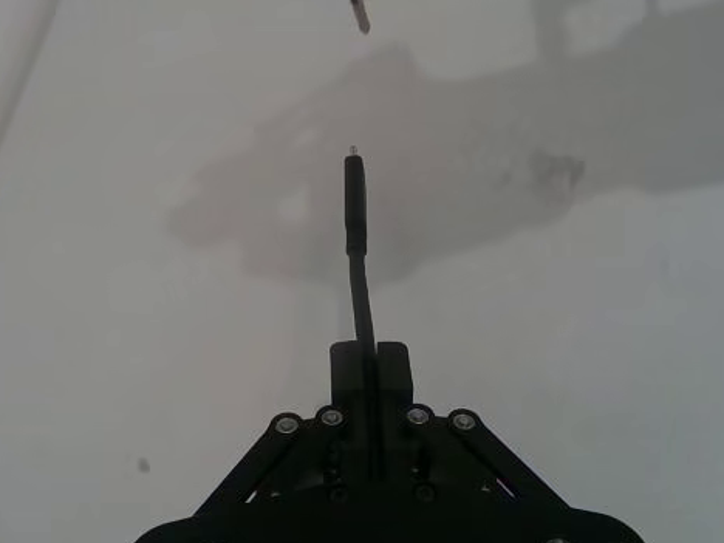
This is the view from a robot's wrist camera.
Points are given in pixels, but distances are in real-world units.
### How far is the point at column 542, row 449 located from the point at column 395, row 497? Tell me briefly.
My estimate is 0.08 metres.

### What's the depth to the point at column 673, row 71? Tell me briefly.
Depth: 0.21 metres.

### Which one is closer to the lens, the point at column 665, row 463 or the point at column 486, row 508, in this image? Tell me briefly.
The nearer one is the point at column 486, row 508.

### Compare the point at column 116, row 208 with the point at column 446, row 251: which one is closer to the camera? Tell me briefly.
The point at column 446, row 251 sits closer.

